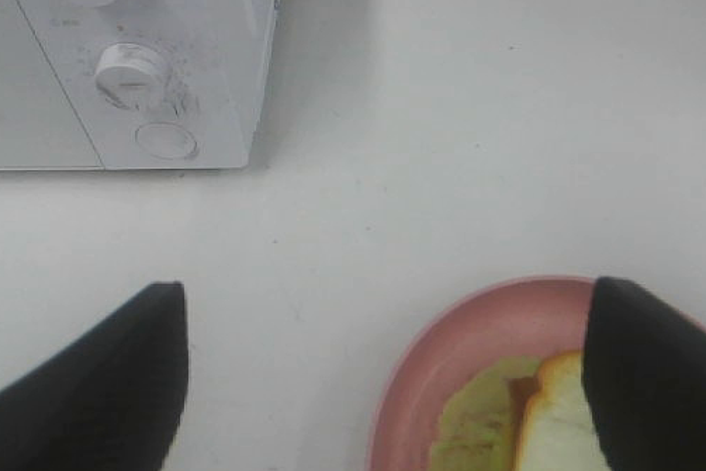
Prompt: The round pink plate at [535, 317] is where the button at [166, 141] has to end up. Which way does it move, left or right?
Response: right

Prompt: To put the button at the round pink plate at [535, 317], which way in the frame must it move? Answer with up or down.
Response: down

